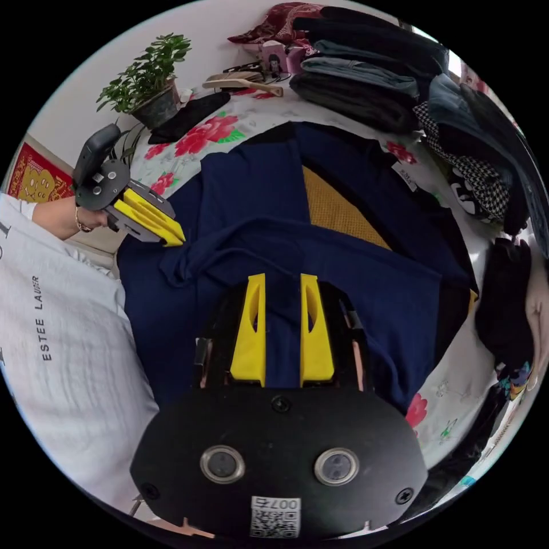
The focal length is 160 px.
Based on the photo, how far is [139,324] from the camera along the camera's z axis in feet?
0.757

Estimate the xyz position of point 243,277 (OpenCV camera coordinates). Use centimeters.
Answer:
(-3.9, -0.3, 21.4)

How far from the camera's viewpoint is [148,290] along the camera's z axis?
9.27 inches

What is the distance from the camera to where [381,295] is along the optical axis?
184 mm

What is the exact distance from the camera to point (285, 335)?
195 millimetres

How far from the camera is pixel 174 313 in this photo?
0.729 feet

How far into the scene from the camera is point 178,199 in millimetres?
265

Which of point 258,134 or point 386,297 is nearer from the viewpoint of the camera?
point 386,297

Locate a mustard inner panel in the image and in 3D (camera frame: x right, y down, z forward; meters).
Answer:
[337, 214], at (0.095, -0.094, 0.213)

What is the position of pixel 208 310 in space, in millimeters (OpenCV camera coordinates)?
(-91, 43, 215)

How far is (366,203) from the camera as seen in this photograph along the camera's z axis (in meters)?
0.207

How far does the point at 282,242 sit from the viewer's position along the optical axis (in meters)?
0.215

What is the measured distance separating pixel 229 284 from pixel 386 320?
0.218 metres

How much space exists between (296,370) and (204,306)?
0.500ft

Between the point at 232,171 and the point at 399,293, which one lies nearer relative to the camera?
the point at 399,293

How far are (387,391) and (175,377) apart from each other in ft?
1.050
